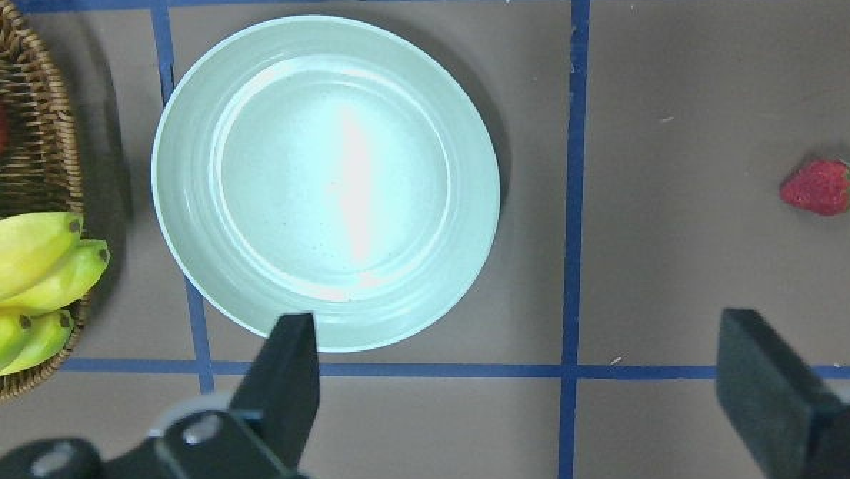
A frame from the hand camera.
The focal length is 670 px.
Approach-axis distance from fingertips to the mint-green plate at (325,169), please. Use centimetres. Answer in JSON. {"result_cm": 23.7}
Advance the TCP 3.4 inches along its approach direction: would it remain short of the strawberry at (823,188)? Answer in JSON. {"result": true}
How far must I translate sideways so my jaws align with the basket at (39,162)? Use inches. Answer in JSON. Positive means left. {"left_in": 10.8}
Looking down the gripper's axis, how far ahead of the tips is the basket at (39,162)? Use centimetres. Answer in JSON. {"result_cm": 23.9}
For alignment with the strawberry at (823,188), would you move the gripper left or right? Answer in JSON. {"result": "right"}
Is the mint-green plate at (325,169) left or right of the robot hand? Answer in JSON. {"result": "left"}
